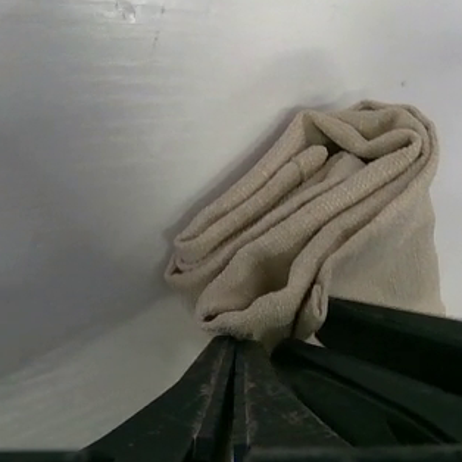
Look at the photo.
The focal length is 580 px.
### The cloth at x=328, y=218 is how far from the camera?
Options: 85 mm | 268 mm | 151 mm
151 mm

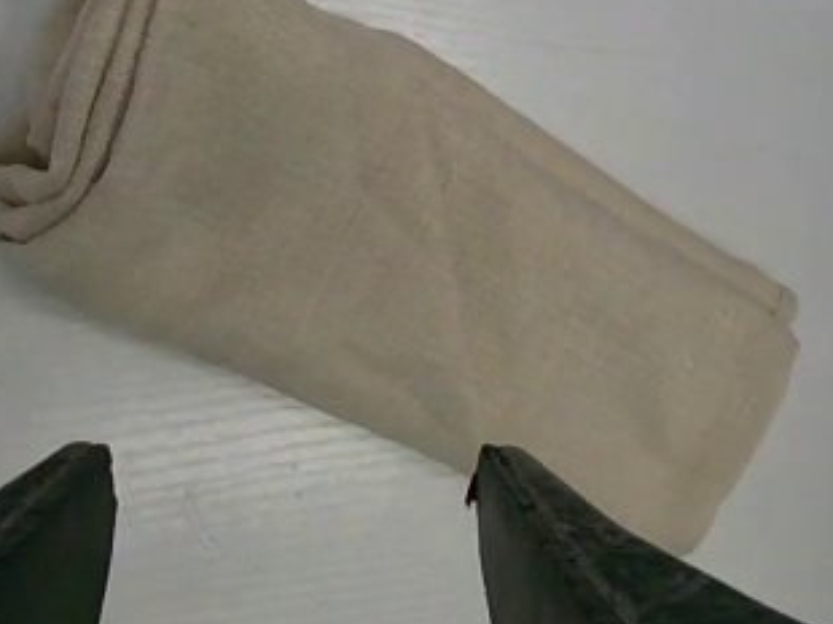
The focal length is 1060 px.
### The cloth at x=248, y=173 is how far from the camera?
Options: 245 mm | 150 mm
245 mm

